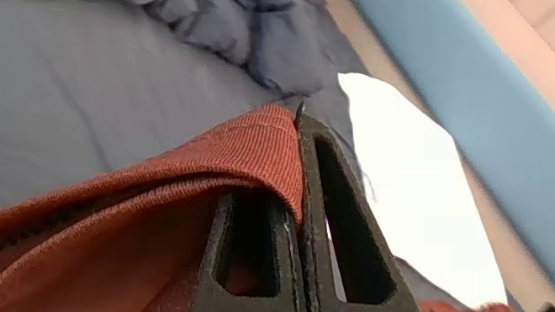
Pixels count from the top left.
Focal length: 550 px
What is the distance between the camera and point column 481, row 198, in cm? 171.1 centimetres.
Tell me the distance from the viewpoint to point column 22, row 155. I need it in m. 0.730 metres.
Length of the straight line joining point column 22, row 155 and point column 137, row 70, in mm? 334 millimetres.
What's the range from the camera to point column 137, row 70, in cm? 101.0 centimetres.
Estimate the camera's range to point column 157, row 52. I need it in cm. 109.2 centimetres.
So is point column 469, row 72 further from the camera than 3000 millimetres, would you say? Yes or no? No.
